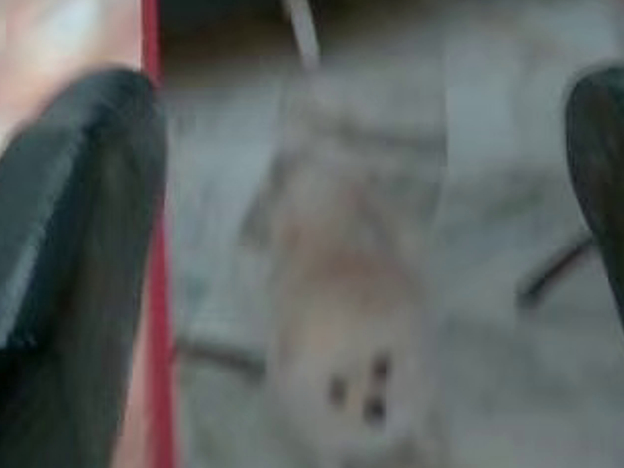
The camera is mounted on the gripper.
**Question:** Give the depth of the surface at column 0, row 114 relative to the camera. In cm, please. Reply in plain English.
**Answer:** The picture puts the surface at column 0, row 114 at a depth of 25.1 centimeters.

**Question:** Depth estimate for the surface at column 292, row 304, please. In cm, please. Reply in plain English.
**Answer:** The estimated depth of the surface at column 292, row 304 from the camera is 83.0 centimeters.

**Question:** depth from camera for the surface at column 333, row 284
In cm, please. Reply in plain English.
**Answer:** The surface at column 333, row 284 has a depth from the camera of 83.0 centimeters.

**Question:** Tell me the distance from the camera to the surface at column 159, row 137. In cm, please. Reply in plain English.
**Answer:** From the lens, the surface at column 159, row 137 is about 9.0 centimeters away.

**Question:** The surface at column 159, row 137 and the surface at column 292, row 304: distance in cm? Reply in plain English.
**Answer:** The distance from the surface at column 159, row 137 to the surface at column 292, row 304 is 74.4 centimeters.

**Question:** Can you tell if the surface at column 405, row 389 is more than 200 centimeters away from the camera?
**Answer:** nope

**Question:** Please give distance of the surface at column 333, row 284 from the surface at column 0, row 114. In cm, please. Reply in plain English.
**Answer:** Going straight from the surface at column 333, row 284 to the surface at column 0, row 114 covers 59.8 centimeters.

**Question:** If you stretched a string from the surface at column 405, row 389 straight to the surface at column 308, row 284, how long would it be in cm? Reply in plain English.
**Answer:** A straight line from the surface at column 405, row 389 to the surface at column 308, row 284 would be 14.1 centimeters long.

